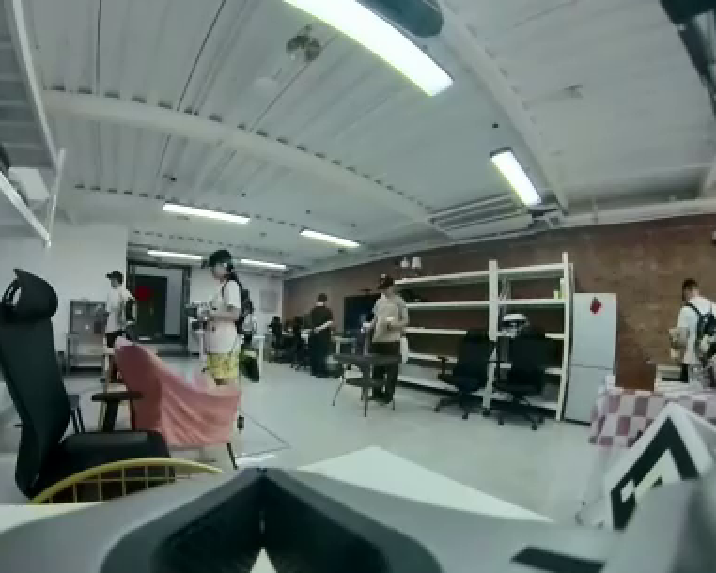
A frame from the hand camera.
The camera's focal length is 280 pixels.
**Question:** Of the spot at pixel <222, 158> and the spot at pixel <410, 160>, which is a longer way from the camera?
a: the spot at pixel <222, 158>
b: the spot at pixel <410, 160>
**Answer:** b

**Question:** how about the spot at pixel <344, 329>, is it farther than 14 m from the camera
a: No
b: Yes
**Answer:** a

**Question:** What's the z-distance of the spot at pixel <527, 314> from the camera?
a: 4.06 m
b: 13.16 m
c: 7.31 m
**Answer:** a

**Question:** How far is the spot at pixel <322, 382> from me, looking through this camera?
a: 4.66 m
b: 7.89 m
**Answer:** a

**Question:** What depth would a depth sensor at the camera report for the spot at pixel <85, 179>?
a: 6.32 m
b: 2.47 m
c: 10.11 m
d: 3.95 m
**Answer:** b

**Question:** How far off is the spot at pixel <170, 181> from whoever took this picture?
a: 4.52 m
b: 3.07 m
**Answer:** b

